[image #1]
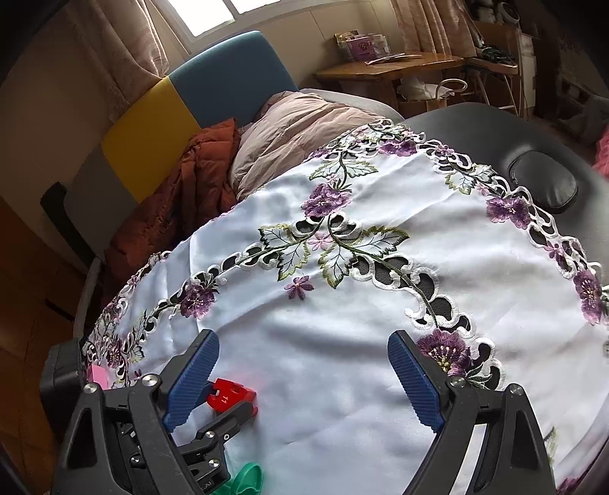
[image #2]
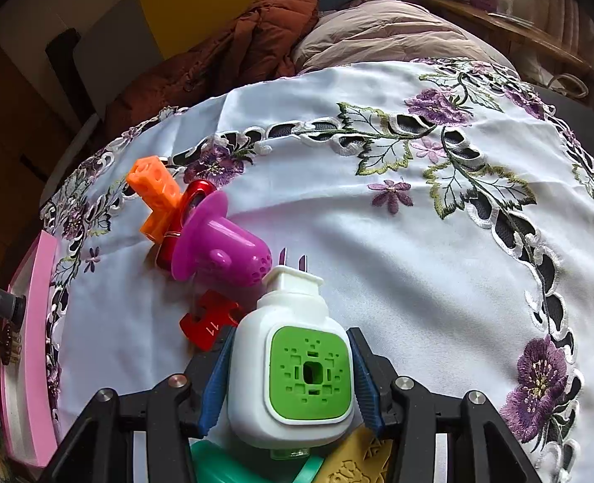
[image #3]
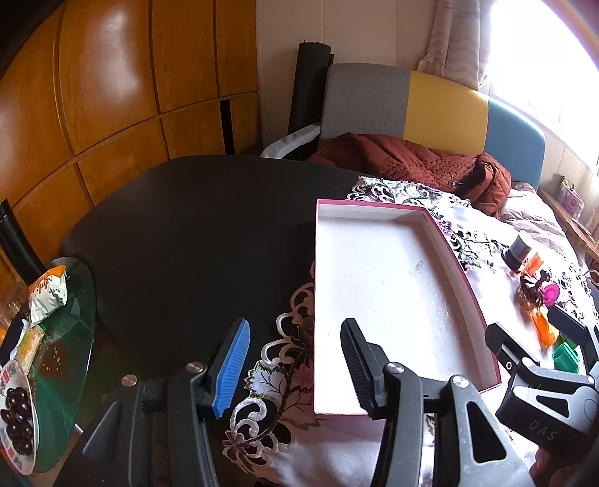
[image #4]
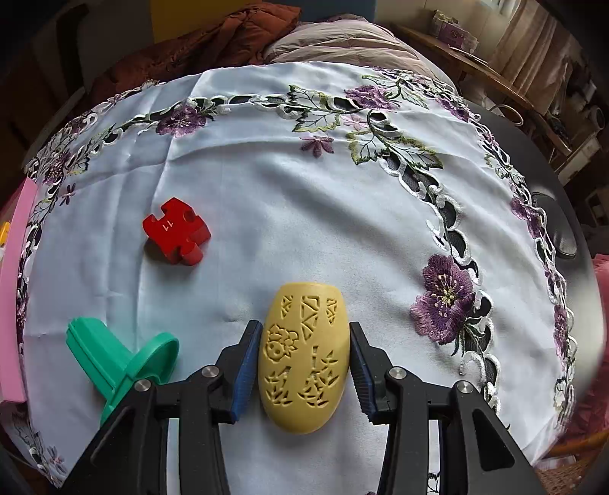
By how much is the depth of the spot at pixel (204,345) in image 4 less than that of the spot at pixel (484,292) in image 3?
5.2 inches
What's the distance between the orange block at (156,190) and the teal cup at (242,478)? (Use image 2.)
6.8 inches
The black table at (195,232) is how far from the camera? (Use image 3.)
14.1 inches
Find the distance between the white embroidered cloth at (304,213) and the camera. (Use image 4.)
6.0 inches
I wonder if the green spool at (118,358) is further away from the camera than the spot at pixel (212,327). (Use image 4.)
No
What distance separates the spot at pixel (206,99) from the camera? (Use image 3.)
32.9 inches
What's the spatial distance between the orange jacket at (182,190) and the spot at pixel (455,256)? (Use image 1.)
23.4 inches
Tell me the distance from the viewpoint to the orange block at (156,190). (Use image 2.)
6.0 inches
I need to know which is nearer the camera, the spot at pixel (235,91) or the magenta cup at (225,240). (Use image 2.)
The magenta cup at (225,240)
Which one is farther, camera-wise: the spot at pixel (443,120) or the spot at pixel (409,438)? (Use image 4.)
The spot at pixel (443,120)
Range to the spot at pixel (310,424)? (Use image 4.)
3.4 inches
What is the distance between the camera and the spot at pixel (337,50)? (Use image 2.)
13.3 inches
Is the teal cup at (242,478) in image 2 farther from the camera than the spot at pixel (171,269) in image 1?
No
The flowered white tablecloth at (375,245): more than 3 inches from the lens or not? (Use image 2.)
Yes
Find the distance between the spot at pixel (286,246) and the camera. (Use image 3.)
12.8 inches
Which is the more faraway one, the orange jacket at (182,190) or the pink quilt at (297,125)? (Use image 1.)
The orange jacket
